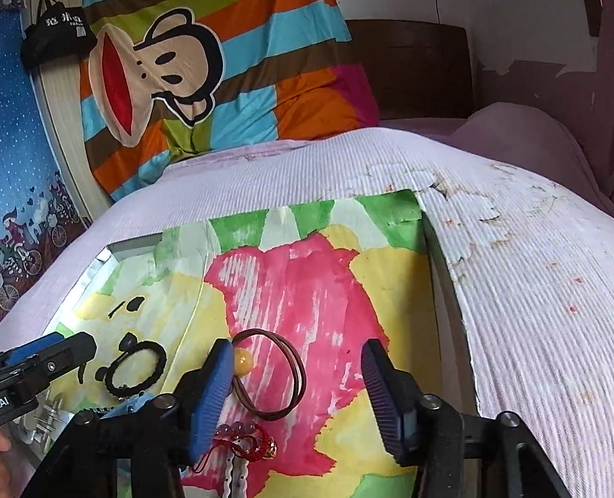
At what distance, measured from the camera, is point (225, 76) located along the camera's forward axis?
3.589ft

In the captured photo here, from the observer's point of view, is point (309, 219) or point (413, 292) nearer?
point (413, 292)

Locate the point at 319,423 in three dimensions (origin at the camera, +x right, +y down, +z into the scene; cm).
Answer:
(0.8, 9.3, 13.5)

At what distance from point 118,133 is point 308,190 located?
1.19 meters

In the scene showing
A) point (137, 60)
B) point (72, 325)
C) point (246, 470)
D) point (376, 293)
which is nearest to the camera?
point (246, 470)

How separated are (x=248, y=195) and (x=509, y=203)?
0.934ft

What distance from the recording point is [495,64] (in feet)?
3.06

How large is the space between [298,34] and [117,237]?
1.17m

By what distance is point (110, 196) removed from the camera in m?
1.22

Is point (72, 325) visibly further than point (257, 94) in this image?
No

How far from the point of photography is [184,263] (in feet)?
0.84

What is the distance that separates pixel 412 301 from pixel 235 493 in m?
0.15

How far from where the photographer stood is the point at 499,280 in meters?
0.17

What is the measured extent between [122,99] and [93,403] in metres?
1.32

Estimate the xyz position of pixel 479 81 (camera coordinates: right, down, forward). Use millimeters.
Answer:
(894, -883, 1117)

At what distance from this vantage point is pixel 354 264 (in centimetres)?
20.4

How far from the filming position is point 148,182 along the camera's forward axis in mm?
1081

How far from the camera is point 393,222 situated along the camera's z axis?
20.7 cm

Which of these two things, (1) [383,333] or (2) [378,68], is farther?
(2) [378,68]

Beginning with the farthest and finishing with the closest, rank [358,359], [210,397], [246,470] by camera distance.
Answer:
[358,359]
[246,470]
[210,397]

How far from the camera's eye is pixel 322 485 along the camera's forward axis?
107mm

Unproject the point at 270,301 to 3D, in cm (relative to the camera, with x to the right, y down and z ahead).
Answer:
(-2.6, 3.8, 20.8)

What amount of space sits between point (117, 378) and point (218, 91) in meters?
1.25
